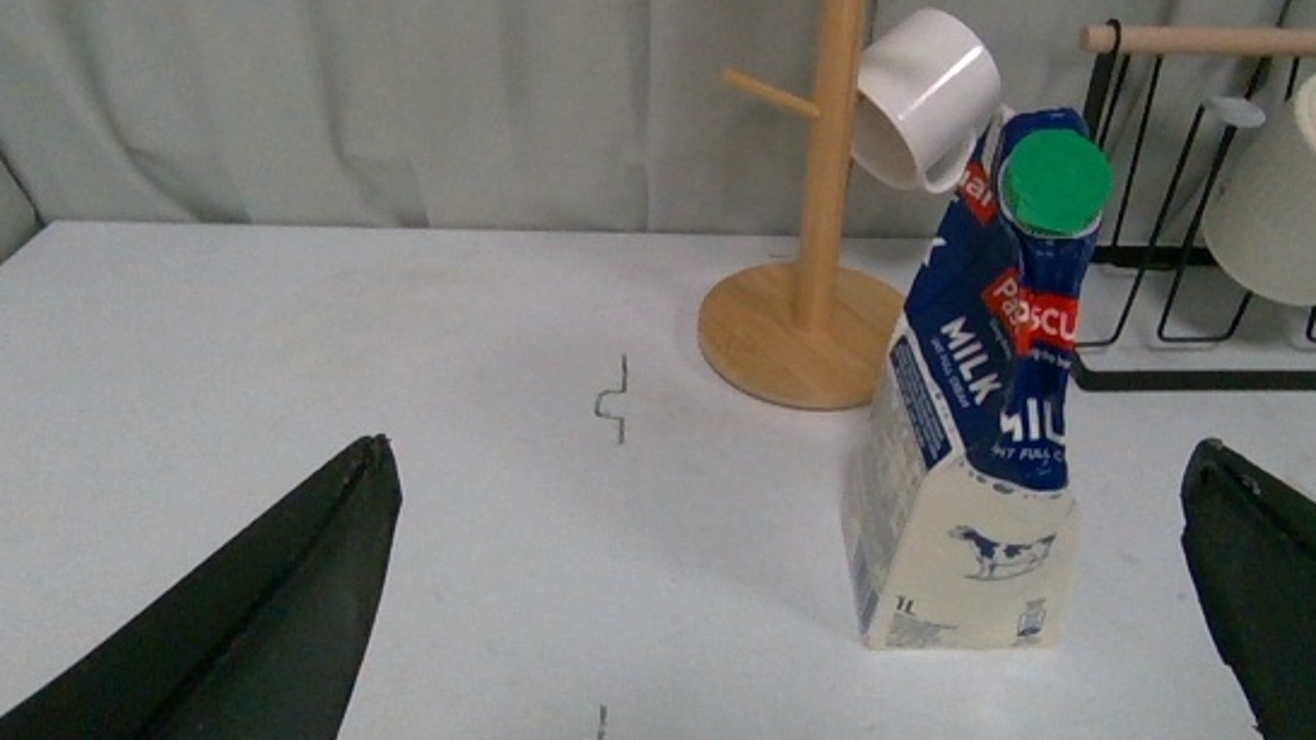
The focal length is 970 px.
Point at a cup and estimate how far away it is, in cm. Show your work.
Position in the image: (929, 83)
Endpoints: (876, 178), (963, 25)
Apparent span = √((963 − 876)² + (178 − 25)²) = 176 px
Real span ≈ 8.8 cm
Depth = focal length × real span ÷ apparent span = 970 × 8.8 ÷ 176 = 48.5 cm
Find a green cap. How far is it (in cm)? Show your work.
Position in the image: (1056, 181)
Endpoints: (1001, 183), (1112, 183)
Apparent span = 1112 − 1001 = 111 px
Real span ≈ 3.1 cm
Depth = focal length × real span ÷ apparent span = 970 × 3.1 ÷ 111 = 27.1 cm
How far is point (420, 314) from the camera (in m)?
0.56
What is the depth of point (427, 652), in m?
0.37
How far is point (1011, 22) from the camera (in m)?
0.53
